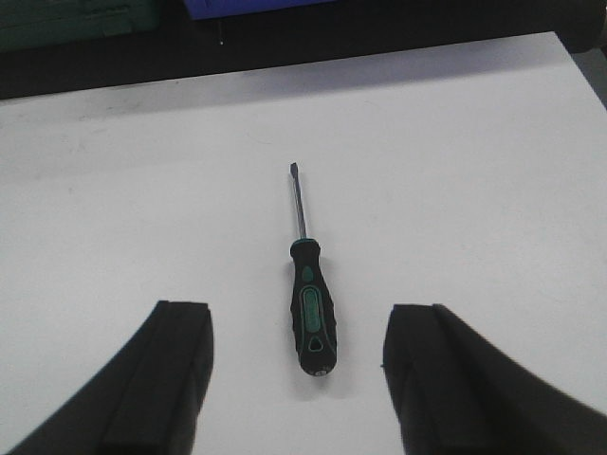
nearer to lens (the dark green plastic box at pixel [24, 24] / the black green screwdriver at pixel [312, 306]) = the black green screwdriver
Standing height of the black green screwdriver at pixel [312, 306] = 0.03 m
